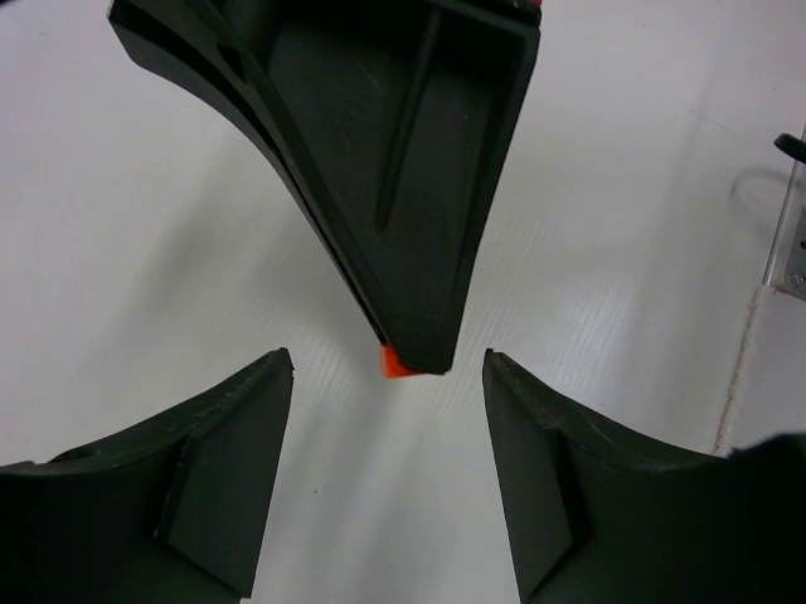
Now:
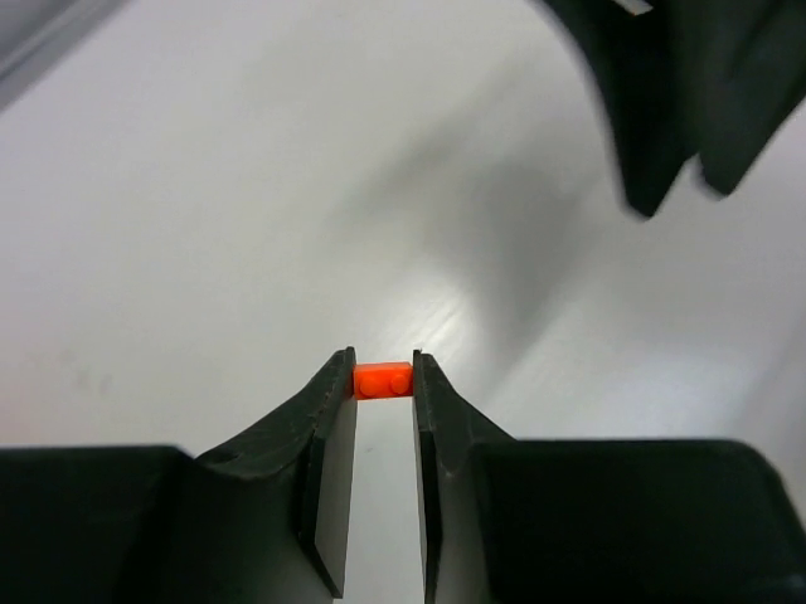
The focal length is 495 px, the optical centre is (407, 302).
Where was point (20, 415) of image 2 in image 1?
out of view
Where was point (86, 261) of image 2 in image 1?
out of view
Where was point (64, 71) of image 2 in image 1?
out of view
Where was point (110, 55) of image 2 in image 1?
out of view
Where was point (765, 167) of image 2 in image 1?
[564, 104]
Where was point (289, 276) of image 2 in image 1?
[49, 382]
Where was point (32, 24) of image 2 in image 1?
out of view
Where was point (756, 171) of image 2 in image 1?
[556, 110]
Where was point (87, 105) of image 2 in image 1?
out of view
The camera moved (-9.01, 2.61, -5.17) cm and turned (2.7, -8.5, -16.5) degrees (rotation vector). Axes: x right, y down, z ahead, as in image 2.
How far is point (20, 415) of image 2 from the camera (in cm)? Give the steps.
Match in image 1: out of view, so can't triangulate
Estimated depth ≈ 35.5 cm
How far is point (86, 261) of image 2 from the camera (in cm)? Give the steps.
Match in image 1: out of view, so can't triangulate
Estimated depth ≈ 38.1 cm
